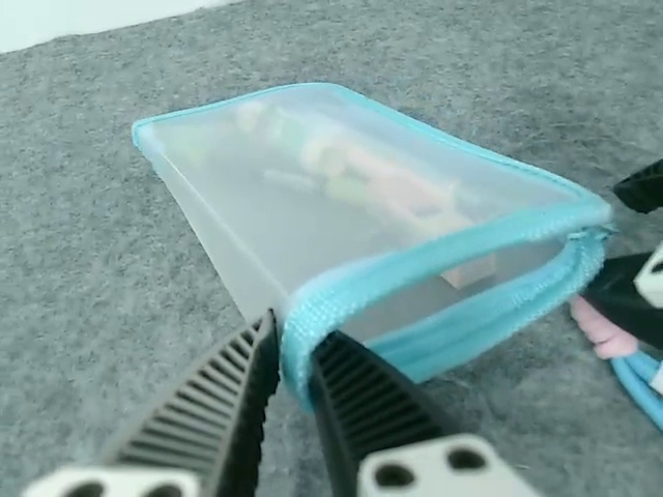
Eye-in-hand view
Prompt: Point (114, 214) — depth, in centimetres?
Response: 25.9

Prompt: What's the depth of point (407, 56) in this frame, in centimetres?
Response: 31.7

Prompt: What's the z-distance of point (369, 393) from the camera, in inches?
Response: 3.7

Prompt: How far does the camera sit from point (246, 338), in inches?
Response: 4.5

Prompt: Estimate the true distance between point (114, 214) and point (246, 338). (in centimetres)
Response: 17.9

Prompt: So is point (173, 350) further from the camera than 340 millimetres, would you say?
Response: nope

